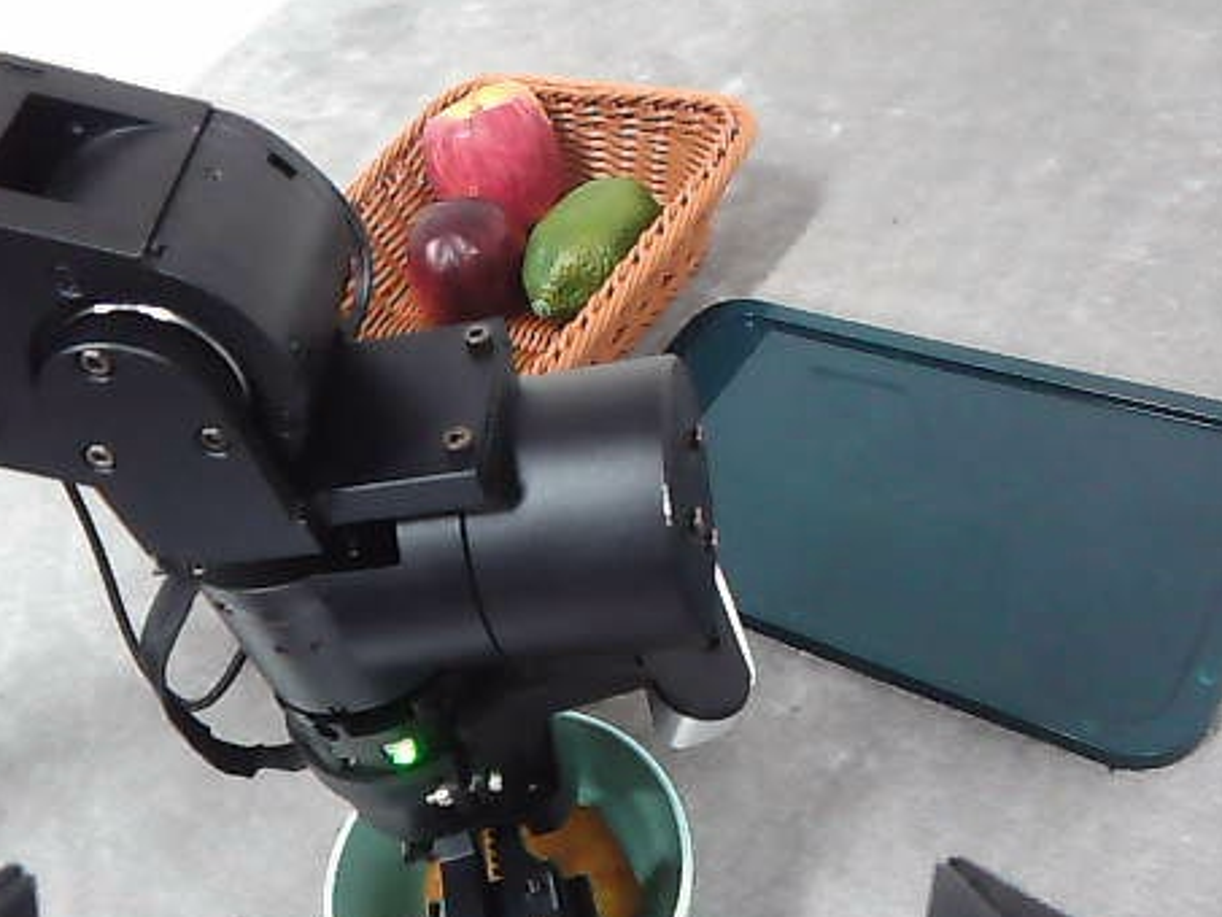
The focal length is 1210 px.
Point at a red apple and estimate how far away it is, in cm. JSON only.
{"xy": [489, 146], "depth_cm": 60.1}
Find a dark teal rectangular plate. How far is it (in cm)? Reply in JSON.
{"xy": [1045, 546], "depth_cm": 45.3}
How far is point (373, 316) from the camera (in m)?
0.637
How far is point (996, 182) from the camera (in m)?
0.586
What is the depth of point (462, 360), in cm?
24.2
